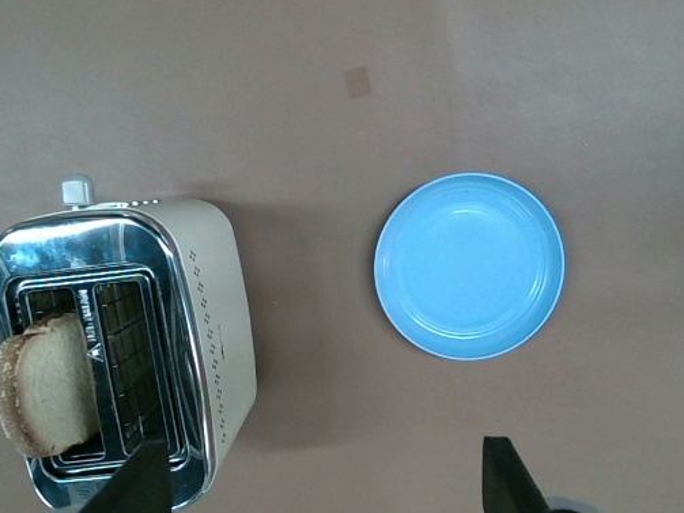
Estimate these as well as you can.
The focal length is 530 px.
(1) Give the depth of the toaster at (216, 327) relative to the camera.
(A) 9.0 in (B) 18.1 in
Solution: (B) 18.1 in
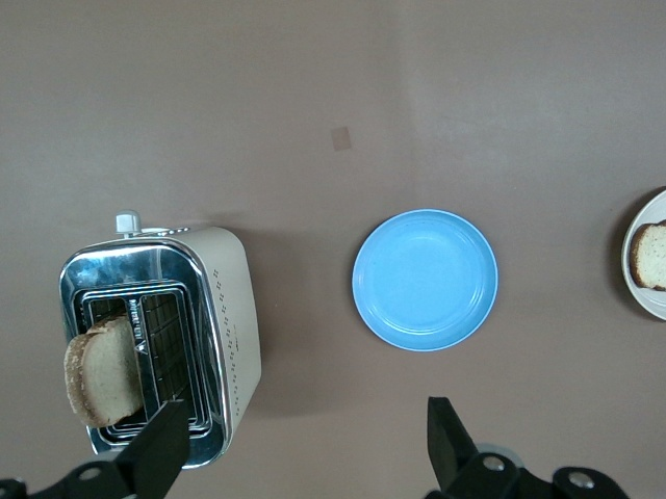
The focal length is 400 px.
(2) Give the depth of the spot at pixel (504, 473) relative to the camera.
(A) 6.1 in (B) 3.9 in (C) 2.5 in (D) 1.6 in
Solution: (B) 3.9 in
